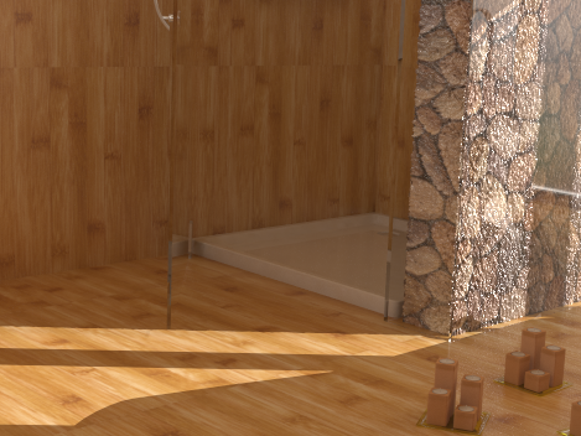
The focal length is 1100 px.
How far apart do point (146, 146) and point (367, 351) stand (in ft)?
4.05

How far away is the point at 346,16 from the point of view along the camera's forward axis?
424 centimetres

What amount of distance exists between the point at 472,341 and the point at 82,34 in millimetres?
1554

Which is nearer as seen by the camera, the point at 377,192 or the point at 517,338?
the point at 517,338

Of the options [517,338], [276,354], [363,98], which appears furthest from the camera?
[363,98]

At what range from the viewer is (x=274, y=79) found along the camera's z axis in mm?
4050

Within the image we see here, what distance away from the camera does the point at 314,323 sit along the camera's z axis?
3.11 m

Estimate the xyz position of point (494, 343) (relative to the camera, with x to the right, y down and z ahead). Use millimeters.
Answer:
(558, 343, 2982)

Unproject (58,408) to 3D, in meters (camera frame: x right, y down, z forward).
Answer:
(-0.50, 0.41, 2.42)

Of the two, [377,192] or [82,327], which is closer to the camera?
[82,327]

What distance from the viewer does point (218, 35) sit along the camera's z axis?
151 inches

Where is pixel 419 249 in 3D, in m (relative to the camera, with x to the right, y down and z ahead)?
(0.36, 0.09, 3.03)

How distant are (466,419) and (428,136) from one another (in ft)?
2.93

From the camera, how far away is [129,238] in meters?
3.74

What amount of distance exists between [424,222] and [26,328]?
1.11 metres

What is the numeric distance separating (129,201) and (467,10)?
1.43 metres

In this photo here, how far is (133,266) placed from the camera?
12.1ft

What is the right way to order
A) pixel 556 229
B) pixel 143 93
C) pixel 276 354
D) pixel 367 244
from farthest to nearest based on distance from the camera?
1. pixel 367 244
2. pixel 143 93
3. pixel 556 229
4. pixel 276 354

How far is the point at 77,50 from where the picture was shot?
348cm

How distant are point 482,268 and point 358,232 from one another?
1302mm

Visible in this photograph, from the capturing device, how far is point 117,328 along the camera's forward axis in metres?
3.00

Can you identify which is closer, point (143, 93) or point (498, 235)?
point (498, 235)

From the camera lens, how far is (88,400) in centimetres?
247
